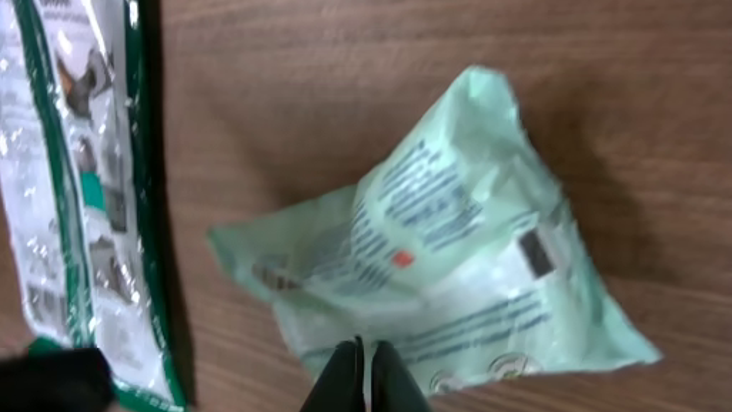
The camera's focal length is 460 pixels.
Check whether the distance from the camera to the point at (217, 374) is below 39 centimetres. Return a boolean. true
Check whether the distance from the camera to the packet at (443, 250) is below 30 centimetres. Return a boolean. true
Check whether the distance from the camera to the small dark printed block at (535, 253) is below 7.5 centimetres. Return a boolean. false
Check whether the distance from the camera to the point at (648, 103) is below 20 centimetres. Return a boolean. true
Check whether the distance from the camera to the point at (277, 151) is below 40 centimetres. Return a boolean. true
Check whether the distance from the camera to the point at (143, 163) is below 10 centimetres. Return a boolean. false
